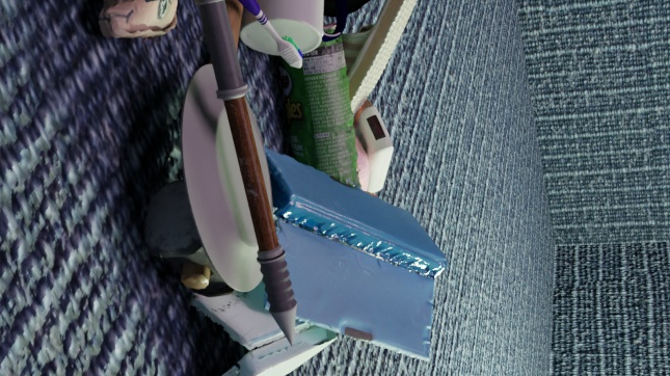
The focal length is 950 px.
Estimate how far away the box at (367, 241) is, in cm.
90.3
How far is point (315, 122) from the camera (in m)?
0.97
